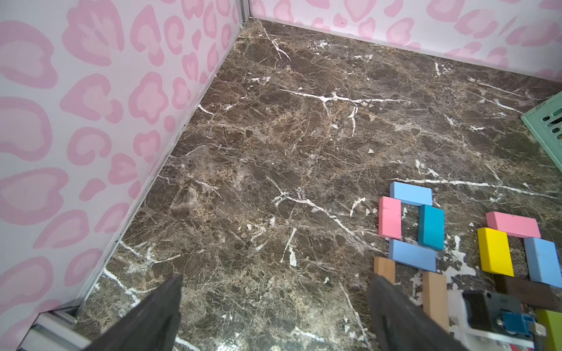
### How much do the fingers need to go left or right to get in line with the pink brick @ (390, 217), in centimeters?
Maybe 18.5 centimeters right.

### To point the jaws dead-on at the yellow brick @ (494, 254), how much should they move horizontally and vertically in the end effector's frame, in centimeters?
Move the gripper 32.7 centimeters right and 14.1 centimeters down.

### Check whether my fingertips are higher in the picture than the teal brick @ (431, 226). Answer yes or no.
No.

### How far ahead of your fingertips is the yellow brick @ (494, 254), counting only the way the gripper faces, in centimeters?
It's 14.7 centimeters.

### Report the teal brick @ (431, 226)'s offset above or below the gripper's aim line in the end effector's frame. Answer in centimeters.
The TCP, moving up or down in the gripper's own frame to center on the teal brick @ (431, 226), needs to go 11.8 centimeters down.

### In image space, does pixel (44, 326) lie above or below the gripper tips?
Pixel (44, 326) appears below the gripper tips in the camera image.

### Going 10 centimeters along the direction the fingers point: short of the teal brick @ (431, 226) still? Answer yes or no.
Yes.

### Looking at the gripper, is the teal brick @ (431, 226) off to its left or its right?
For the teal brick @ (431, 226), it's right.

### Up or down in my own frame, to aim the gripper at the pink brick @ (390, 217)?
In the end effector's frame, pointing straight at the pink brick @ (390, 217) requires the gripper to move down.

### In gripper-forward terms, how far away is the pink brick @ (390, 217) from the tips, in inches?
The pink brick @ (390, 217) is 7.4 inches ahead.

